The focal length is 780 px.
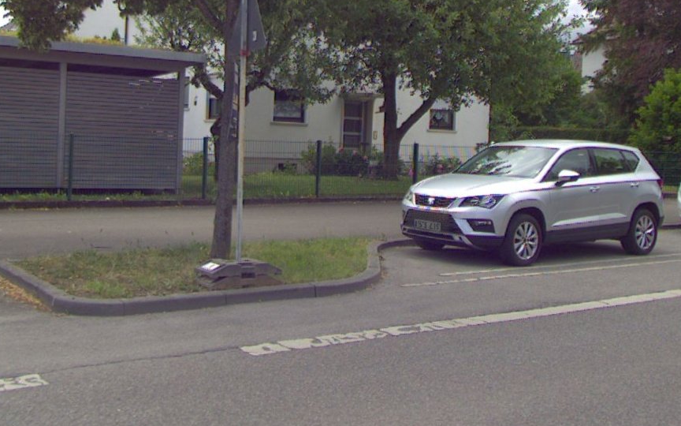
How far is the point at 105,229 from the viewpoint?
1020cm

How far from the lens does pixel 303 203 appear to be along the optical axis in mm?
14155

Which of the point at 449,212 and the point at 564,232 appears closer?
the point at 449,212

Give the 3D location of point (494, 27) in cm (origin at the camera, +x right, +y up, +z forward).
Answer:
(341, 403, 1789)

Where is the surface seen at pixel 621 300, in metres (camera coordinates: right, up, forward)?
(2.68, -0.80, 8.14)

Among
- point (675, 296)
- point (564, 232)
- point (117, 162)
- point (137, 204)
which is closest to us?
point (675, 296)

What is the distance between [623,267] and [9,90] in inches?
395

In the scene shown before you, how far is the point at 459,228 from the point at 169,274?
4.20 meters

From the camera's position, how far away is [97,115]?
554 inches

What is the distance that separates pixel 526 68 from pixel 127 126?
9792 mm

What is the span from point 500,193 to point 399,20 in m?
7.06

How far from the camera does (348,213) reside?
1349 centimetres

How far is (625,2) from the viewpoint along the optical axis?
101 feet

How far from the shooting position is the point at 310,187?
624 inches

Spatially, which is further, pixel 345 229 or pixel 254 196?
pixel 254 196

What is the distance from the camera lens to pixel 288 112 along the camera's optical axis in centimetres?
2349

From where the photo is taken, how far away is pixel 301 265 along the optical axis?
8353 mm

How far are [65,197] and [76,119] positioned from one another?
210 centimetres

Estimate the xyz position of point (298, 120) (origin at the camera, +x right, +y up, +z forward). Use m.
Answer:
(-1.32, 2.72, 23.65)

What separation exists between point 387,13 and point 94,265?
1069cm

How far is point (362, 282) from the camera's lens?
831 cm

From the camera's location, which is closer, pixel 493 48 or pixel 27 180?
pixel 27 180

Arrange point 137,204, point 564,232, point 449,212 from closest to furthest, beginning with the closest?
1. point 449,212
2. point 564,232
3. point 137,204
